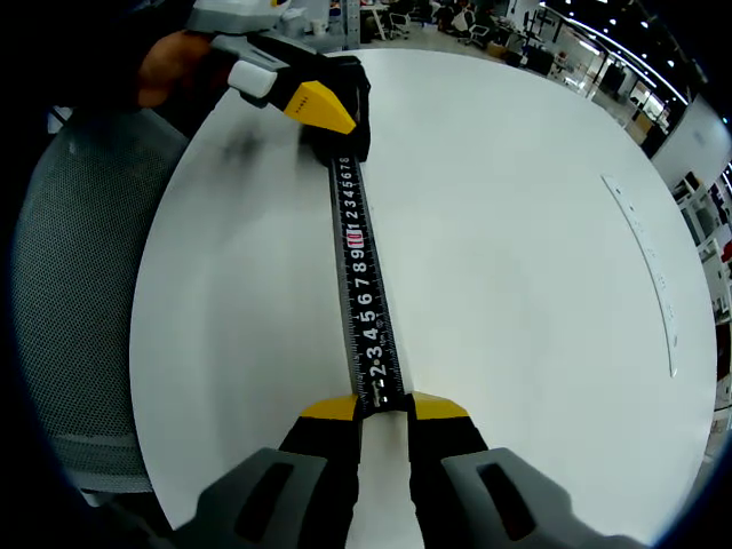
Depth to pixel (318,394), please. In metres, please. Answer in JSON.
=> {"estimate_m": 0.126}
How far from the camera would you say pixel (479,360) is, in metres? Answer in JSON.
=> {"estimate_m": 0.133}
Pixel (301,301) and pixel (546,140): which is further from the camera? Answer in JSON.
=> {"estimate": "pixel (546,140)"}
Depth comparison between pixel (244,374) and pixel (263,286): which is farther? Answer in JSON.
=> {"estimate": "pixel (263,286)"}
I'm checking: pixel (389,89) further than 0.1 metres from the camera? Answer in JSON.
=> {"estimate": true}
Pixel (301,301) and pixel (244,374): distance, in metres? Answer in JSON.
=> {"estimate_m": 0.061}
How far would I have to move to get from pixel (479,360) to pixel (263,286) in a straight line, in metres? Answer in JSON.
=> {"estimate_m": 0.147}
